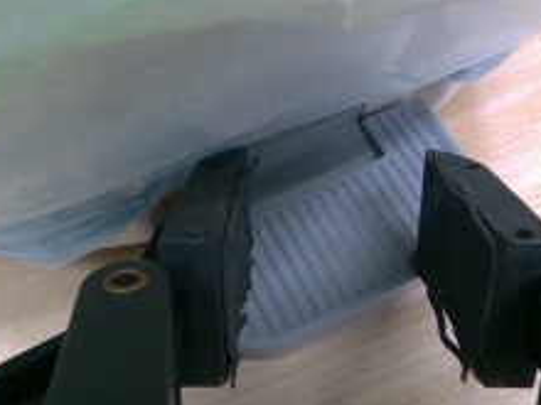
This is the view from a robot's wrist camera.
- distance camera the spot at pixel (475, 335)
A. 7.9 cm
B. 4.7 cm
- A
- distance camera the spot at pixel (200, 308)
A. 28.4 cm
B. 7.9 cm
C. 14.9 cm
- B
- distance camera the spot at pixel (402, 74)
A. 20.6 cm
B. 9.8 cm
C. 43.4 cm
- B
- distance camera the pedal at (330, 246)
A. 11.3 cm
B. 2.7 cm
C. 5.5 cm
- A
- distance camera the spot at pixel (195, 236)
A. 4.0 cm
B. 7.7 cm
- B
